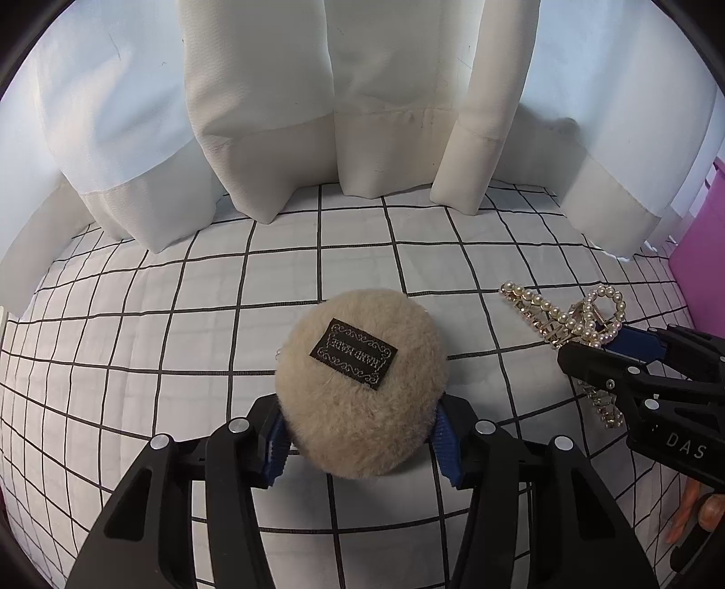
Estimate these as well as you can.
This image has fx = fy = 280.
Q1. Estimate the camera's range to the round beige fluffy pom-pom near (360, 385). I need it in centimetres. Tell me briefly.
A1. The round beige fluffy pom-pom near (360, 385) is at a depth of 8.7 cm.

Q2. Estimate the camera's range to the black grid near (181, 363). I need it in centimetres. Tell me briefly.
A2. The black grid near (181, 363) is at a depth of 12.8 cm.

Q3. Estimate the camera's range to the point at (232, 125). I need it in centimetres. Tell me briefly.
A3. The point at (232, 125) is at a depth of 12.0 cm.

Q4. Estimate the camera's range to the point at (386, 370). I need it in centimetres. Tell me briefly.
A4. The point at (386, 370) is at a depth of 8.9 cm.

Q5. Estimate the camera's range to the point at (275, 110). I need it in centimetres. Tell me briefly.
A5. The point at (275, 110) is at a depth of 12.7 cm.

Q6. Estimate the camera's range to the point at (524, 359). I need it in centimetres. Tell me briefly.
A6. The point at (524, 359) is at a depth of 13.6 cm.

